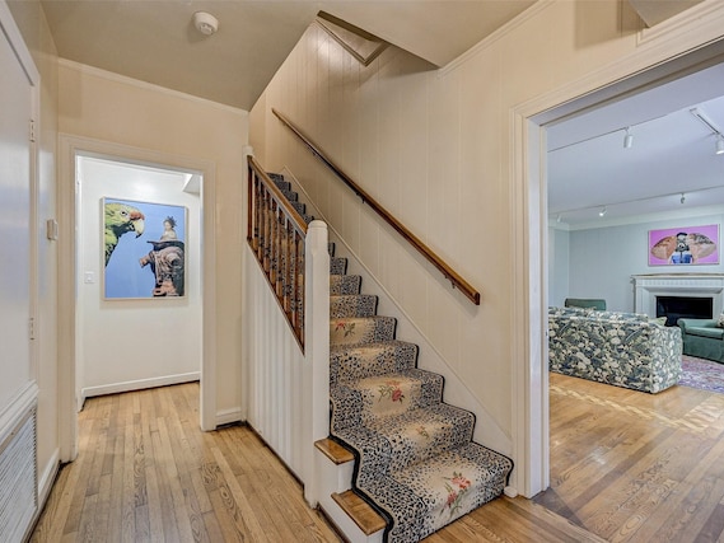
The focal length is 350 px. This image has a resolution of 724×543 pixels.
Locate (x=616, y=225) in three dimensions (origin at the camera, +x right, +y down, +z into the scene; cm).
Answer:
(579, -104, 797)

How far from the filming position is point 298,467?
2015 mm

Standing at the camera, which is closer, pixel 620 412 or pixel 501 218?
pixel 501 218

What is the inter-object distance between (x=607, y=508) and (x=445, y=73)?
269 centimetres

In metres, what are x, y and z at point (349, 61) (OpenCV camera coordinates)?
(-0.12, -2.02, 3.39)

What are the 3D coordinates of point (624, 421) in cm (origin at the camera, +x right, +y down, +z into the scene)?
(221, 126, 295)

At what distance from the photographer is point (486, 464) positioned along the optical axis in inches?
74.2

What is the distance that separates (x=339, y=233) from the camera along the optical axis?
3431mm

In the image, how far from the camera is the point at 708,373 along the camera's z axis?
174 inches

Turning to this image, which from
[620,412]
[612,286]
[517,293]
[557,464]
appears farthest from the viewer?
[612,286]

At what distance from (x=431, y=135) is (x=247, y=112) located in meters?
1.59

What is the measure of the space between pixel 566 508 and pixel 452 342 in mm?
1009

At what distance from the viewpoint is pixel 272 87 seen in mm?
4867

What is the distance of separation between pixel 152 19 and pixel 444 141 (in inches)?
71.4

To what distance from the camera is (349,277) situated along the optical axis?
10.0 feet

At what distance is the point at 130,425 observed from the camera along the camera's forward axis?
9.29 feet

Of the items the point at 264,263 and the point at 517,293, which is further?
the point at 264,263

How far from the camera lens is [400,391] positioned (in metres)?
2.15

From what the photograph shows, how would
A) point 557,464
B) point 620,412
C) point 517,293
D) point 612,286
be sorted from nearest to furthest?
1. point 517,293
2. point 557,464
3. point 620,412
4. point 612,286

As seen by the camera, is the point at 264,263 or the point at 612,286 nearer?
the point at 264,263

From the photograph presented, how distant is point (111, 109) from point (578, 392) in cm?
480

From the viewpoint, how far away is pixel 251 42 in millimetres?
2119

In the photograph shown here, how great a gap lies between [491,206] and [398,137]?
108cm
